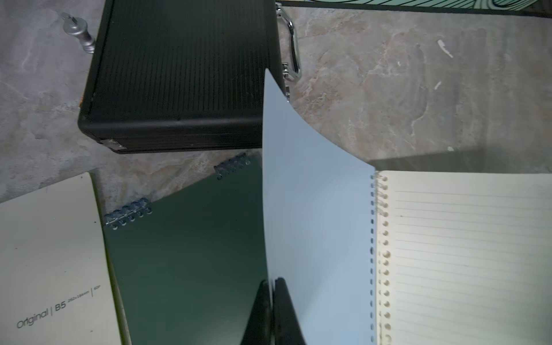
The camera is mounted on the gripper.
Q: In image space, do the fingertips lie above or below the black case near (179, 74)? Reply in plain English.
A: The fingertips appear below the black case near (179, 74) in the shot.
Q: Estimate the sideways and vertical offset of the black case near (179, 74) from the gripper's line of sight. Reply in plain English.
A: Needs 9.9 centimetres to the left and 8.4 centimetres up to point at the black case near (179, 74).
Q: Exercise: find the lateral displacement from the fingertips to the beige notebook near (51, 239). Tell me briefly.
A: Probably 24.1 centimetres to the left.
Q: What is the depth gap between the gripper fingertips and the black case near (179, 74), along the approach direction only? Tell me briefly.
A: 16.6 centimetres ahead.
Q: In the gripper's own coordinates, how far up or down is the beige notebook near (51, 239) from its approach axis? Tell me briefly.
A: It's 6.5 centimetres down.
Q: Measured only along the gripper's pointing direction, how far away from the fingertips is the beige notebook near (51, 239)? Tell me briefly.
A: About 9.5 centimetres.
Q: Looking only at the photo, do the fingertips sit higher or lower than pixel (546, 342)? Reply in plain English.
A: In the photo, the fingertips appear higher than pixel (546, 342).
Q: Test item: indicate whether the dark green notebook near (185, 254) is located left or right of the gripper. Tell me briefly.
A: left
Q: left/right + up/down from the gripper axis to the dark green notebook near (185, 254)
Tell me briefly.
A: Shift 9.6 centimetres to the left and 8.0 centimetres down.
